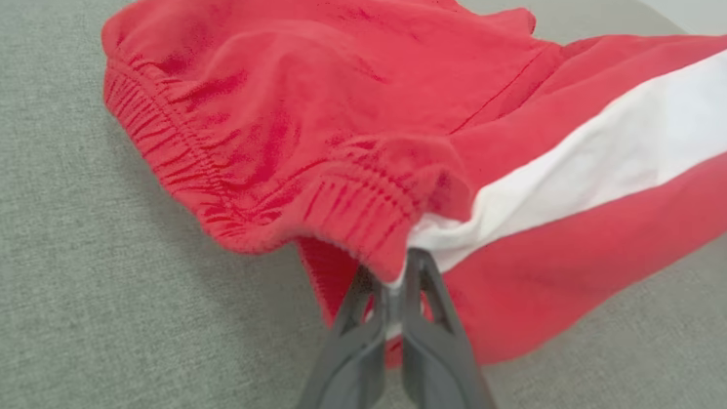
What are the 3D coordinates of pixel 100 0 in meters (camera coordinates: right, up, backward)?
(-0.154, 0.119, -0.300)

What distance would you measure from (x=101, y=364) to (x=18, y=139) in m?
0.109

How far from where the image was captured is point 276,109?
0.619 ft

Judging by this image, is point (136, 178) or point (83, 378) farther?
point (136, 178)

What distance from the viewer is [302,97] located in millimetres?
190

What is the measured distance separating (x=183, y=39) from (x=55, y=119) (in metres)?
0.066

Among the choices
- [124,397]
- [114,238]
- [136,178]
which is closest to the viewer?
[124,397]

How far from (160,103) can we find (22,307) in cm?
8.3

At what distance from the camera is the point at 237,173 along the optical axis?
0.177 metres

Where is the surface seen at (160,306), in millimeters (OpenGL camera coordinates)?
(-68, -35, -165)

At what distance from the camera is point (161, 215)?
7.48 inches

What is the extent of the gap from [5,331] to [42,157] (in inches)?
3.04

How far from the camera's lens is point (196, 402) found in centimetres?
14.7

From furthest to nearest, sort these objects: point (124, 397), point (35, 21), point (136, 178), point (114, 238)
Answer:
1. point (35, 21)
2. point (136, 178)
3. point (114, 238)
4. point (124, 397)

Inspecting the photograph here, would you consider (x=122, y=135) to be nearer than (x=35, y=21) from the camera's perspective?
Yes

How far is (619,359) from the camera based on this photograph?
0.655ft

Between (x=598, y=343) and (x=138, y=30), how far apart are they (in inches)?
9.18

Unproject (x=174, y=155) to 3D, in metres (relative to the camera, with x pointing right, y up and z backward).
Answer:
(-0.066, 0.017, -0.176)

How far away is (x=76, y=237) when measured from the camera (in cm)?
17.5

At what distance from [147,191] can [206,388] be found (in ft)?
0.280

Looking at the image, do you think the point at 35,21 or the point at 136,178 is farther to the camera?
the point at 35,21

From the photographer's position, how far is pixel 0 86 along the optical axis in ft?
0.732

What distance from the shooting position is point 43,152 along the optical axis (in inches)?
7.82
